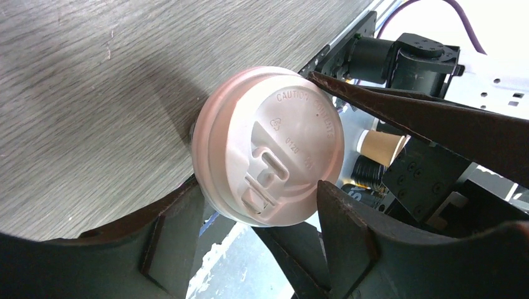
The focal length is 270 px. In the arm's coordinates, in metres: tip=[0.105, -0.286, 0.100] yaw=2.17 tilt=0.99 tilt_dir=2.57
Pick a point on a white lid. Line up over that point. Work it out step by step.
White lid: pixel (267, 143)
Where the gripper would land: (259, 183)
Gap right in the picture ≈ 0.001 m
Gap up in the picture ≈ 0.026 m
Picture right, in the arm's axes = (cos(yaw), sin(yaw)) = (cos(2.17), sin(2.17)) = (-0.564, 0.826)
Picture up, in the arm's axes = (-sin(yaw), cos(yaw)) = (-0.826, -0.564)
Move = gap right · picture right + gap up · picture up = 0.001 · (-0.564, 0.826) + 0.026 · (-0.826, -0.564) = (-0.022, -0.014) m
New position = tip + move = (0.105, -0.286) + (-0.022, -0.014) = (0.083, -0.300) m
Length of the move = √((-0.022)² + (-0.014)²) = 0.026 m
Lined up before moving (within 0.02 m)? 0.026 ≥ 0.02, so no
